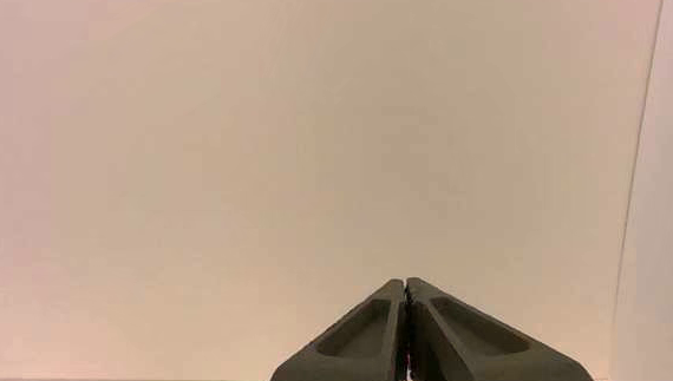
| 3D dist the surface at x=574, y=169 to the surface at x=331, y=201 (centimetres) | 27.6 |
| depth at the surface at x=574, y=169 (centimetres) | 54.4 |
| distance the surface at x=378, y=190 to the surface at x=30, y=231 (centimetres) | 42.5 |
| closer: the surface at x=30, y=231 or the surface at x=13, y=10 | surface at x=13, y=10 |
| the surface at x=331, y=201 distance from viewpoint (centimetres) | 58.1 |
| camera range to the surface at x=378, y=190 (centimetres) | 57.1 |
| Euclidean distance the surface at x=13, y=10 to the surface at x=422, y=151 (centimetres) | 43.5 |
